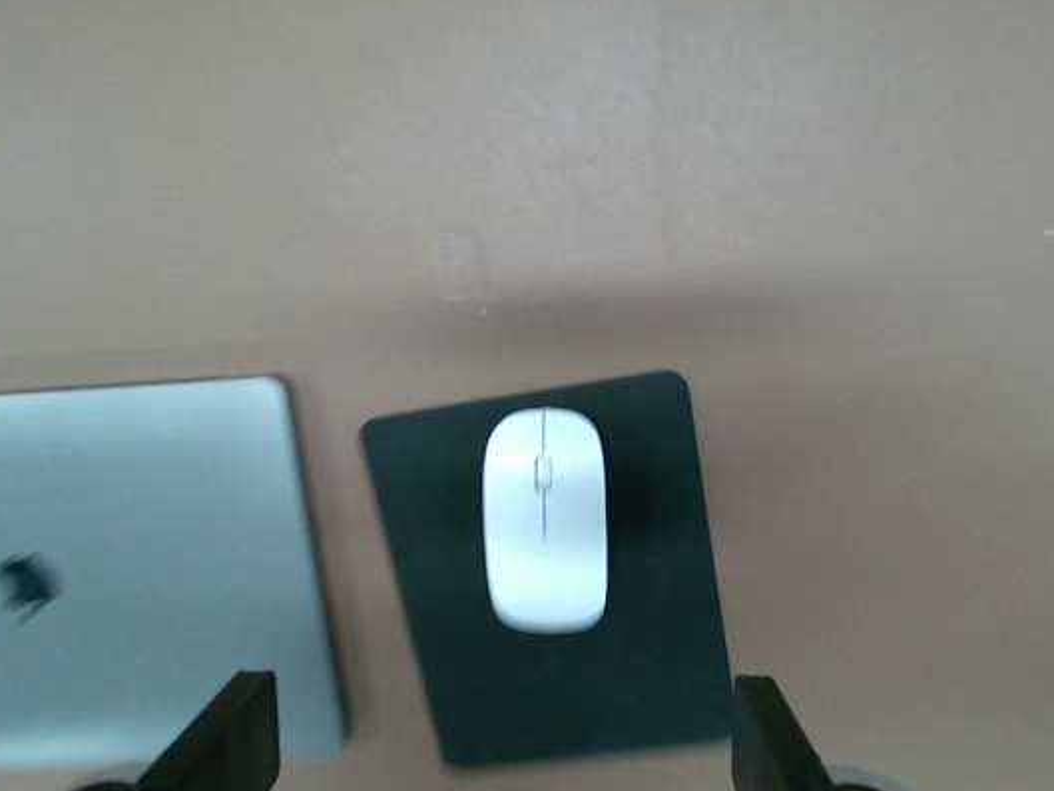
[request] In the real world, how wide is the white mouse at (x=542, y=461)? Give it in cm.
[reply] 5.6 cm
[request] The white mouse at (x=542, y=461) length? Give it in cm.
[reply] 11.2 cm
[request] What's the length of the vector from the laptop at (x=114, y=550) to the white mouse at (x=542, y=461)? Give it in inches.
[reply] 9.0 in
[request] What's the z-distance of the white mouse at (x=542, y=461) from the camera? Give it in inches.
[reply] 14.1 in
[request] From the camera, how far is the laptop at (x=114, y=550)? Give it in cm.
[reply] 39.2 cm
